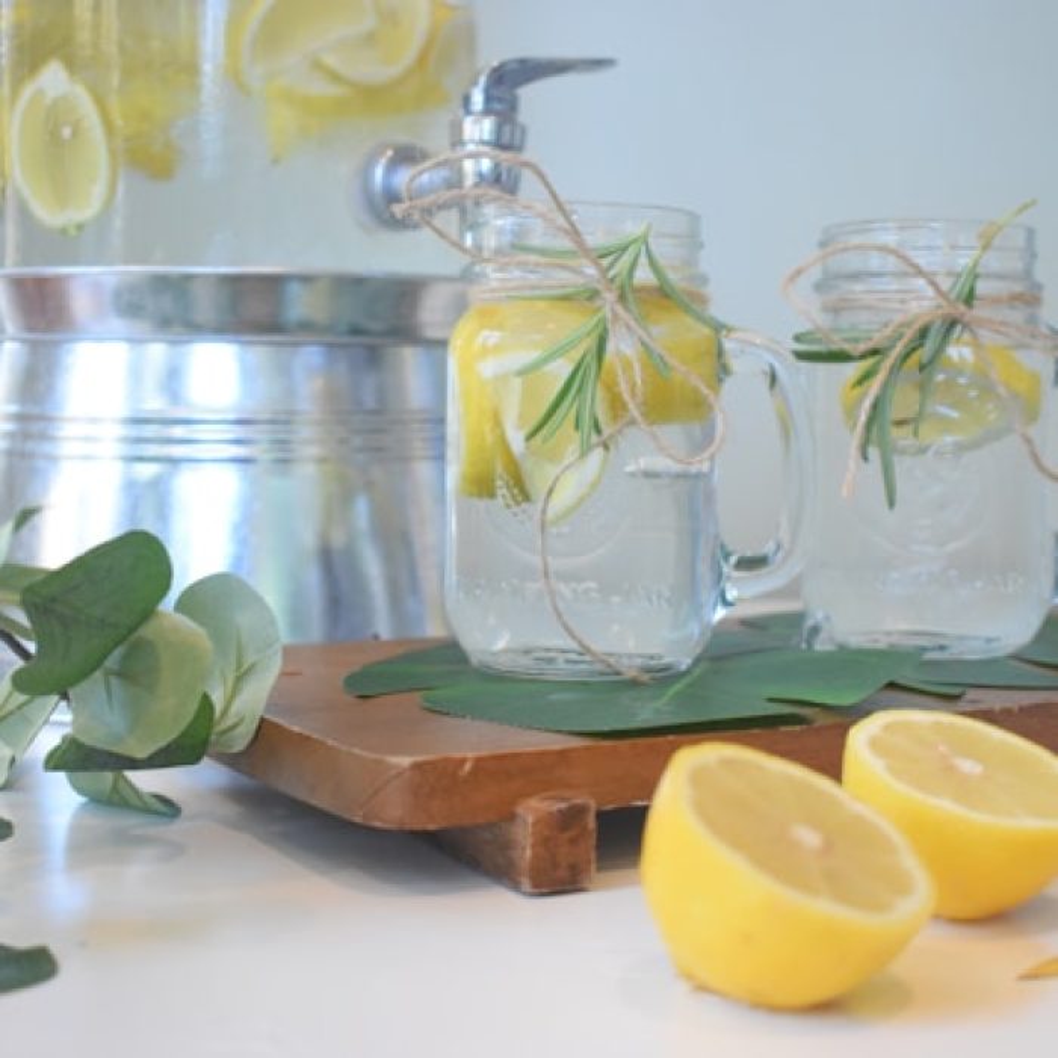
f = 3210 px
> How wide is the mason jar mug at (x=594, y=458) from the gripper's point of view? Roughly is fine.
10 centimeters
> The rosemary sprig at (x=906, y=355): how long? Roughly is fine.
9 centimeters
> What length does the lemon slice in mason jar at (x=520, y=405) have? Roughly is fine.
6 centimeters
